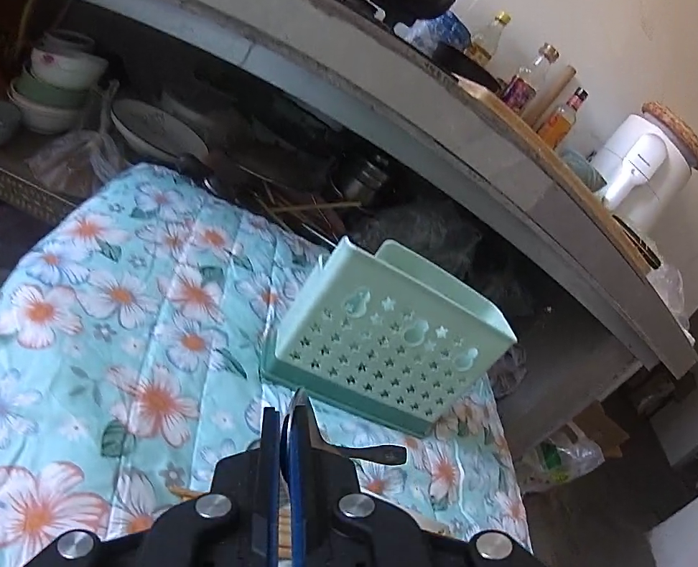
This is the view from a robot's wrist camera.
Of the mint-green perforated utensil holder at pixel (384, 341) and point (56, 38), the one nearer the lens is the mint-green perforated utensil holder at pixel (384, 341).
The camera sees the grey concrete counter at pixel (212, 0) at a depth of 35.9 centimeters.
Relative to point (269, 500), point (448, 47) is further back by 65.2 centimeters.
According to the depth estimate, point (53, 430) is 20.3 centimeters from the camera.
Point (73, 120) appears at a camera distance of 61.1 centimeters.
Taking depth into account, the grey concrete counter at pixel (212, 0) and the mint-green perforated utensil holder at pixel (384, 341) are 36.8 centimeters apart.
